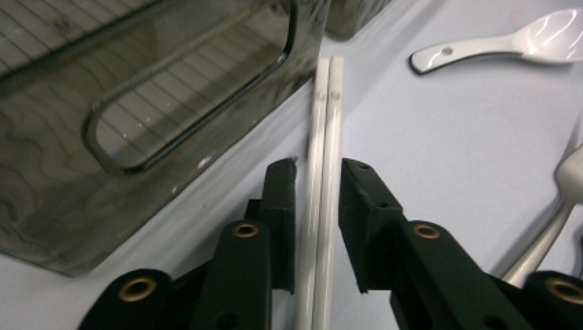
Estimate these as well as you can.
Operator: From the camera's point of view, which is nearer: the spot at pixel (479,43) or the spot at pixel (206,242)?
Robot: spot at pixel (206,242)
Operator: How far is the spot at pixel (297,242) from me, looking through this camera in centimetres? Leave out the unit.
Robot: 12.6
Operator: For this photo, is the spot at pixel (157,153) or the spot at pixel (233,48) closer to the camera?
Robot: spot at pixel (157,153)
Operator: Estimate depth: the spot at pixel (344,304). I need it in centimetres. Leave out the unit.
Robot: 11.3
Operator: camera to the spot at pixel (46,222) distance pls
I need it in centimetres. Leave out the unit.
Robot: 7.9
